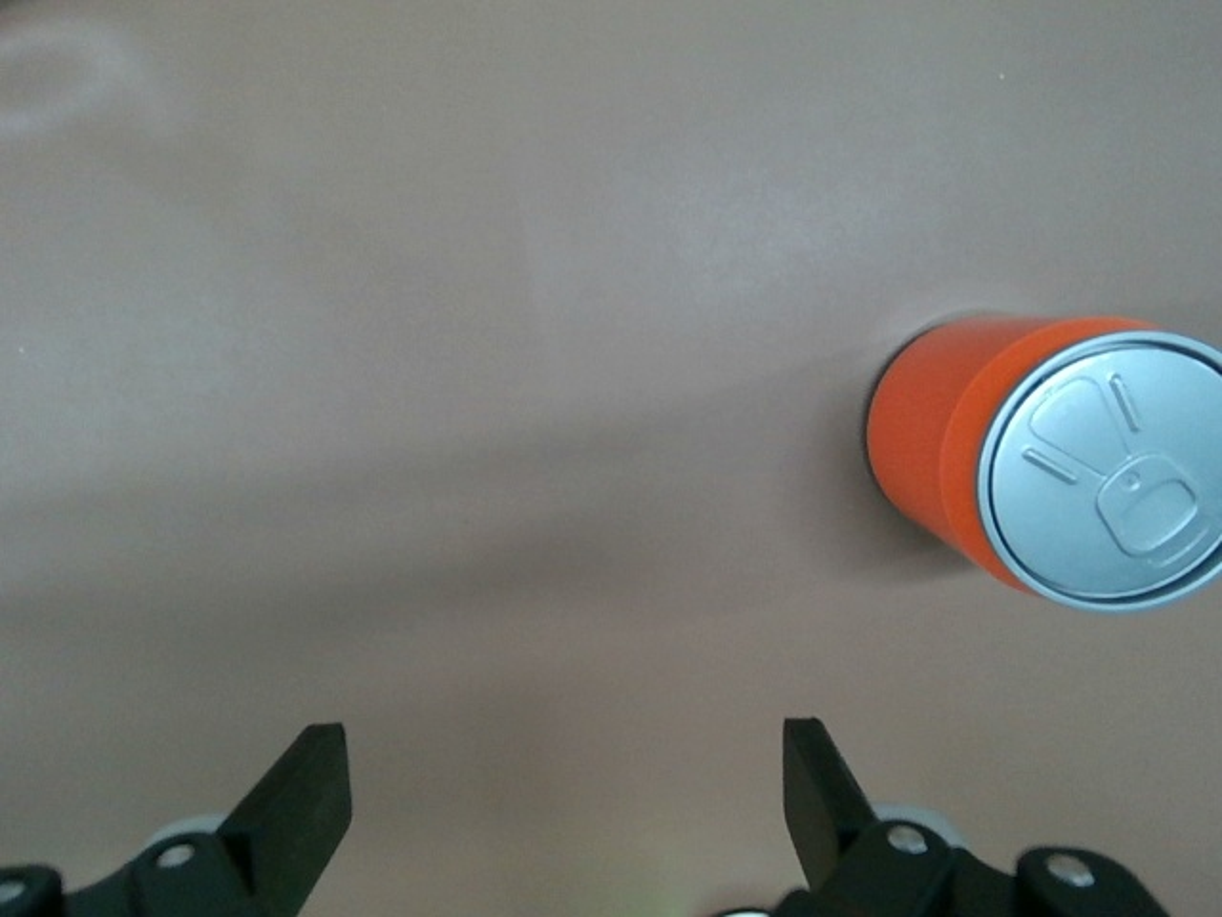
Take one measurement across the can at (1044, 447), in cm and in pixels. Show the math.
True size ≈ 16.7 cm
Opposite edges: (1044, 318), (1044, 595)
Size in pixels = 595 - 318 = 277 px
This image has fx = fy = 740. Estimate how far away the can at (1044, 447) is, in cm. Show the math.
Distance = focal length × true size / size in pixels = 740 × 16.7 / 277 = 44.6 cm
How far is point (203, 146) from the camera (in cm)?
59.8
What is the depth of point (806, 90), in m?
0.567
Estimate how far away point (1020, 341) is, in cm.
44.3
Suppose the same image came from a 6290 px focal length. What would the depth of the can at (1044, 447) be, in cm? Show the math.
Distance = focal length × true size / size in pixels = 6290 × 16.7 / 277 = 379.2 cm
